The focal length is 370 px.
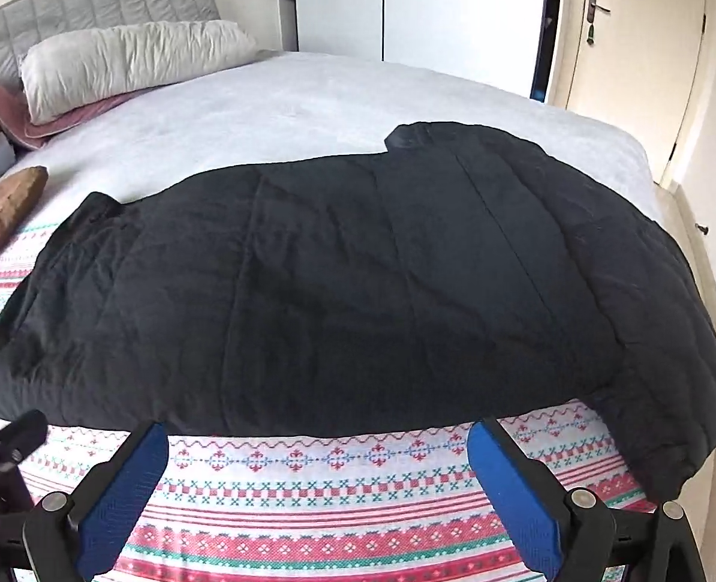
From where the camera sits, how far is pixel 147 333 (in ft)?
0.917

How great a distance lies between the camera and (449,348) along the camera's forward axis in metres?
0.282

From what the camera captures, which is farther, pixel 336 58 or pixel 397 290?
pixel 336 58

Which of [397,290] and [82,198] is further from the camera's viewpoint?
[82,198]

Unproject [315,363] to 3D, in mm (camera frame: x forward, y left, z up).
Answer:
(269, 31, -54)

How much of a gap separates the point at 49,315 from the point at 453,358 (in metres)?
0.402

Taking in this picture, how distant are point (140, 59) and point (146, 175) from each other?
846mm

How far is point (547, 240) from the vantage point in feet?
1.143

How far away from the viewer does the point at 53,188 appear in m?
0.604

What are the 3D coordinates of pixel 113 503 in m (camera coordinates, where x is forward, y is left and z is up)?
(0.061, 0.056, -0.049)

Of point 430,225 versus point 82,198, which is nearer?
point 430,225

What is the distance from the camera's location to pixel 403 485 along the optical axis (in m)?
0.243

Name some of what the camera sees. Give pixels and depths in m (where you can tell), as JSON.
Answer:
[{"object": "grey headboard", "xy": [41, 20]}, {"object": "black quilted garment", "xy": [366, 290], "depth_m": 0.322}, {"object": "grey bedspread", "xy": [293, 116], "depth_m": 0.799}, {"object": "cream door", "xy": [629, 15]}]

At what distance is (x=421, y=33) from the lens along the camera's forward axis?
6.082 feet

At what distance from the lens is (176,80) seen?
1.159m

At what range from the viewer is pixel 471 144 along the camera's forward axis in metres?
0.520

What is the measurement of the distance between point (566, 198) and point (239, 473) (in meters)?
0.511

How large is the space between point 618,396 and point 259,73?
1424 mm
